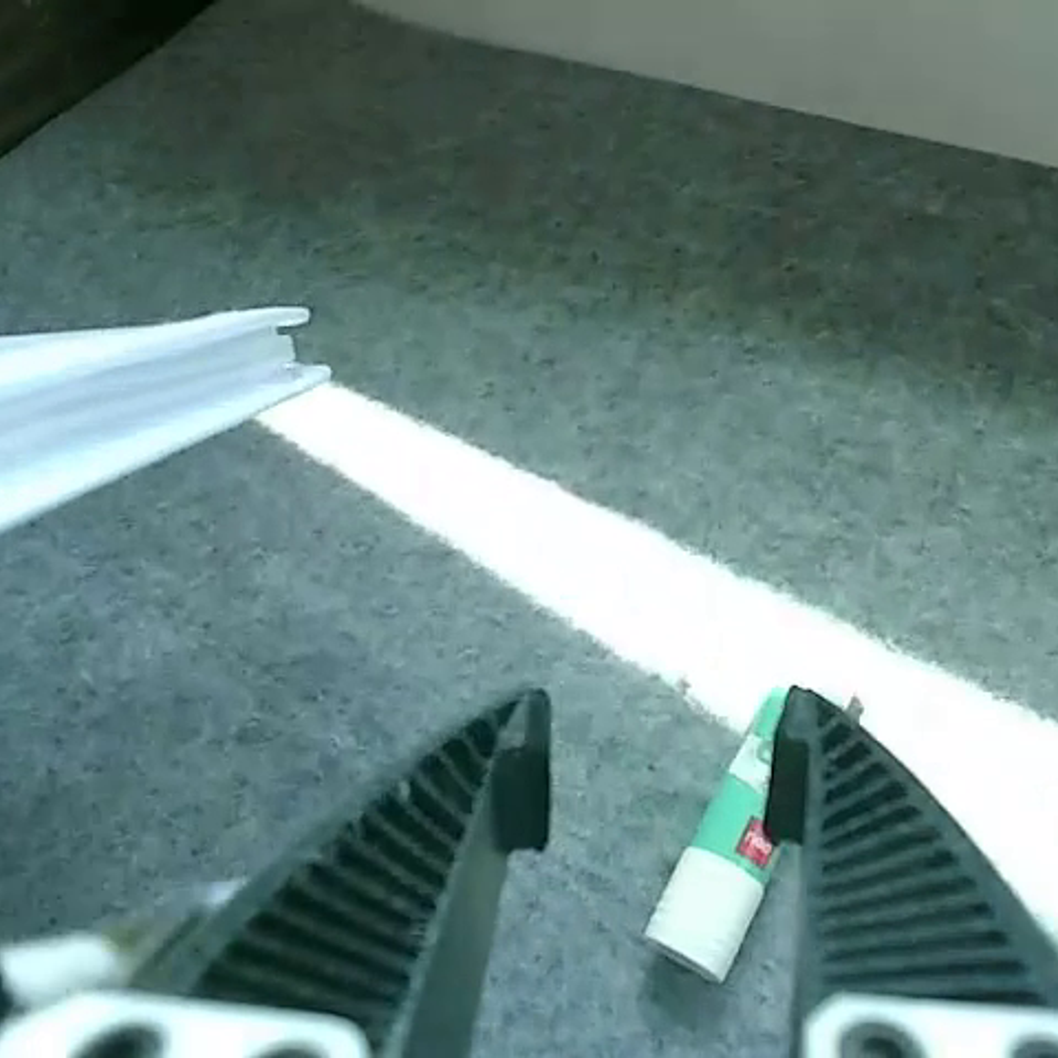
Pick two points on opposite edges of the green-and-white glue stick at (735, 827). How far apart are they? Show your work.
Physical size ~ 1.7 cm
Edges: (703, 813), (775, 846)
Apparent size = sqrt((775 - 703)**2 + (846 - 813)**2) = 79 px
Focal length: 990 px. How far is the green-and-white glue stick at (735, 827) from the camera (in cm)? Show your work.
Depth = focal length * physical size / apparent size = 990 * 1.7 / 79 = 21.3 cm
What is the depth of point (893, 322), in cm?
32.2
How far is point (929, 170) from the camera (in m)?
0.362
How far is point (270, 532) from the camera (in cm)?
32.1
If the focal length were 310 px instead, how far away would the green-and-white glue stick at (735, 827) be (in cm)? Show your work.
Depth = focal length * physical size / apparent size = 310 * 1.7 / 79 = 6.7 cm
